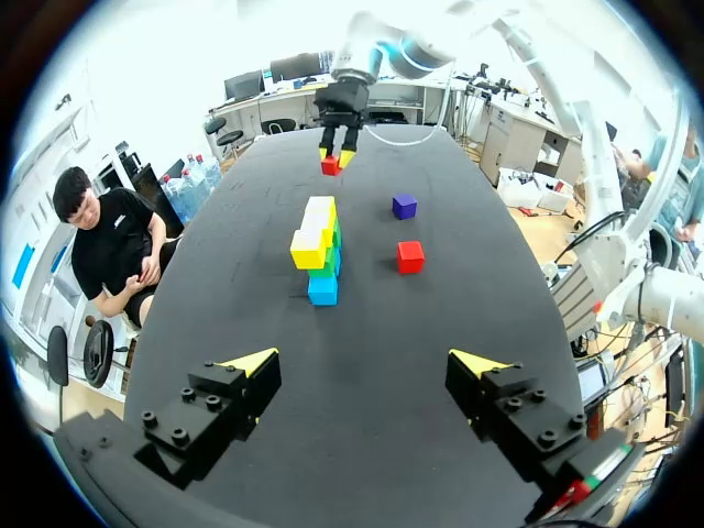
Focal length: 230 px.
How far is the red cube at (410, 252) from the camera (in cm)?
30.9
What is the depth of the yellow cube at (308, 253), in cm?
24.2
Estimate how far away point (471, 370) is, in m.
0.08
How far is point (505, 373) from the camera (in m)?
0.07
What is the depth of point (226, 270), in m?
0.33
